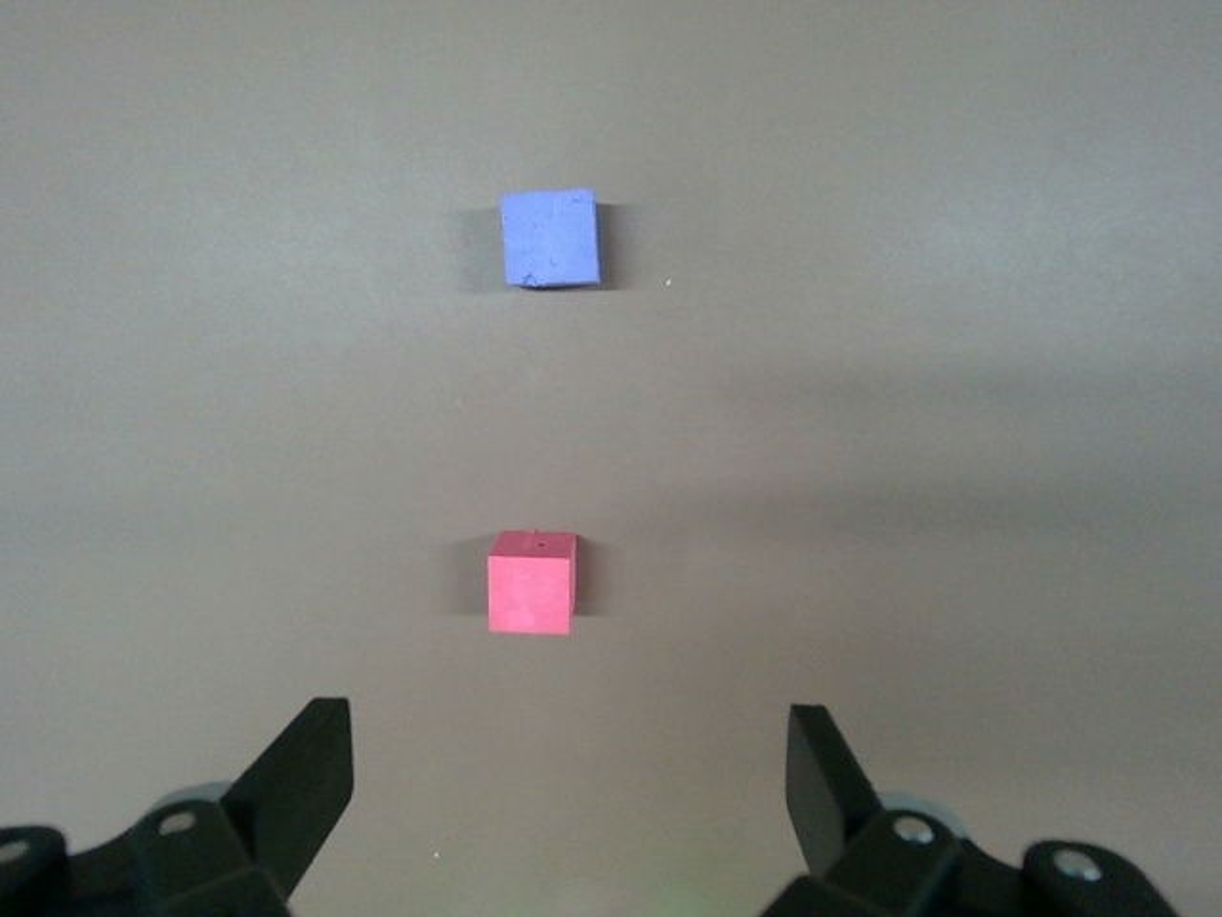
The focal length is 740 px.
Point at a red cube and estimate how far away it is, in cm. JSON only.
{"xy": [533, 581], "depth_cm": 53.8}
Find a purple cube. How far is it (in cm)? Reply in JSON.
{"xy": [548, 239], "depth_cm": 48.8}
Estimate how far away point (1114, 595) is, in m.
0.59
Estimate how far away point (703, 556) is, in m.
0.59
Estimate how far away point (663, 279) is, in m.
0.55
